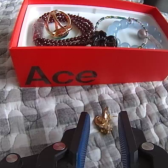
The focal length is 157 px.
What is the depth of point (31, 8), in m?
0.158
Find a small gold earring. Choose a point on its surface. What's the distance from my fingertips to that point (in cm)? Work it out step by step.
Where the fingertips would meet: at (105, 114), depth ≈ 13.1 cm
Small gold earring: at (104, 122), depth ≈ 14.6 cm
Forward = object depth - fingertip depth = 14.6 - 13.1 = 1.5 cm
Right of the fingertips ≈ -0.1 cm
Down from the fingertips ≈ 1.3 cm
Distance = √(forward² + right² + down²) = √(1.5² + (-0.1)² + 1.3²) = 2.0 cm
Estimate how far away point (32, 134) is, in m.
0.121
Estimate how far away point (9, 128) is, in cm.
11.6
